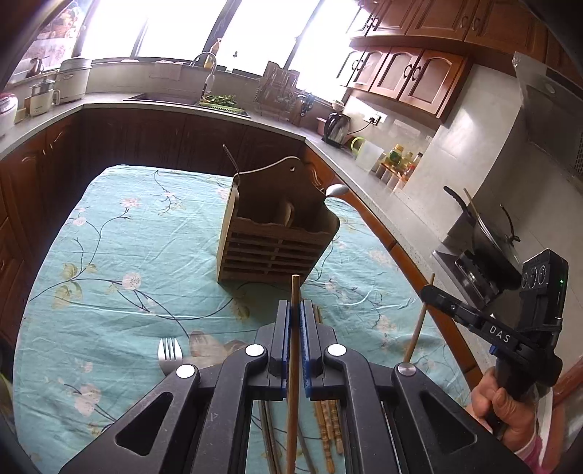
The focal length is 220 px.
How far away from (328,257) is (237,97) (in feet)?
4.977

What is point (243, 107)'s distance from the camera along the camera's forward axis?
55.75 inches

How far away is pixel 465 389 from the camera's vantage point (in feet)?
1.008

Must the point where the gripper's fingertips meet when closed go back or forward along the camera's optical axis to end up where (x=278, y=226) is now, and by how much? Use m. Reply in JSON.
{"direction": "forward", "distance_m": 0.164}

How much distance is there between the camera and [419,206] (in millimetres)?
1070

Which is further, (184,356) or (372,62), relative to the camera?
(372,62)

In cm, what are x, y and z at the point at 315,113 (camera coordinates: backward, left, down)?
(-148.7, -16.4, -103.5)

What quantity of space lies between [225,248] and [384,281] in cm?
38.1

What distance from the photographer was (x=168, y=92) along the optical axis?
1.246 m

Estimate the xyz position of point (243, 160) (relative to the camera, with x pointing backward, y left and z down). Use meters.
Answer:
(-1.185, 0.273, -0.510)

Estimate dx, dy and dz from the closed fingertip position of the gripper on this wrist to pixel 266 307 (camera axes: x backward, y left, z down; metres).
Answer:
(-0.205, 0.040, 0.048)

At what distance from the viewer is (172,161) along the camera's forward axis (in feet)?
3.643

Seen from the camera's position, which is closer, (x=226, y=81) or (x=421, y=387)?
(x=421, y=387)

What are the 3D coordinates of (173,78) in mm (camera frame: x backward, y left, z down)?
(-1183, 905, -1314)

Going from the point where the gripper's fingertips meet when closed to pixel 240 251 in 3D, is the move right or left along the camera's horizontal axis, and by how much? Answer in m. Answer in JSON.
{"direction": "left", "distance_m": 0.072}

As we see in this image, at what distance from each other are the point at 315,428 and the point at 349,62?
6.734 ft

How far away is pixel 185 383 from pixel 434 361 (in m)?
0.464

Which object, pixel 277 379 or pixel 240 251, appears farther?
pixel 240 251

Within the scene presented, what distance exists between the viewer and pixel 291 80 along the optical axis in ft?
4.340

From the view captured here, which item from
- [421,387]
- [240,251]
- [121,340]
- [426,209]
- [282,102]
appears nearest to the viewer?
[421,387]

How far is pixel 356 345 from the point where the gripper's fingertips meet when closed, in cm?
25.9

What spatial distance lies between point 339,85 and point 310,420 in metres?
1.939

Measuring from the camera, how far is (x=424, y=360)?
350mm

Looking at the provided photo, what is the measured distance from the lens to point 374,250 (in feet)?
2.004

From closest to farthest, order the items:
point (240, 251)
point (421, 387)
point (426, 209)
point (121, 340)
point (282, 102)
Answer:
point (421, 387) → point (121, 340) → point (240, 251) → point (426, 209) → point (282, 102)

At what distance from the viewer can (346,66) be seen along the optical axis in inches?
51.92

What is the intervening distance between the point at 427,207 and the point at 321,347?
3.931 ft
